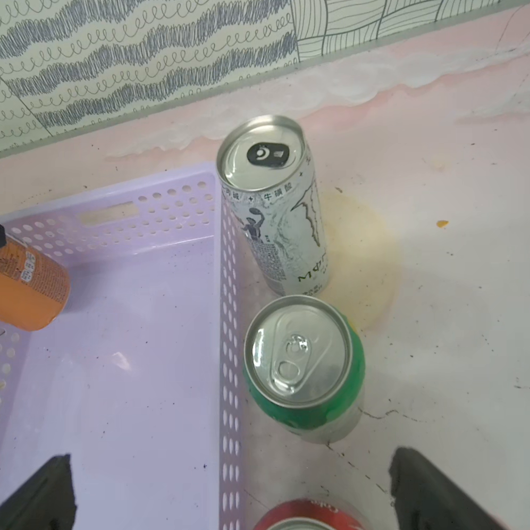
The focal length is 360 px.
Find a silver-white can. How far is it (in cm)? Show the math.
Position in the image: (264, 156)
Opposite edges: (236, 217), (318, 198)
Size in the image = √((318 − 236)² + (217 − 198)²) = 84 px
Real size ≈ 5.2 cm
Depth = focal length × real size / size in the image = 360 × 5.2 / 84 = 22.3 cm
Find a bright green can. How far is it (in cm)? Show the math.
Position in the image: (303, 355)
Opposite edges: (243, 364), (364, 372)
Size in the image = √((364 − 243)² + (372 − 364)²) = 121 px
Real size ≈ 6.0 cm
Depth = focal length × real size / size in the image = 360 × 6.0 / 121 = 17.9 cm
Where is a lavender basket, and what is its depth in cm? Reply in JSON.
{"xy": [115, 388], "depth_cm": 33.0}
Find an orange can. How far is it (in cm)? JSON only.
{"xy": [13, 284], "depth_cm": 29.9}
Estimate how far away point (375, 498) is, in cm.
23.6
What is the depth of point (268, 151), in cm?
20.8
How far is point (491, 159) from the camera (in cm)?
31.9
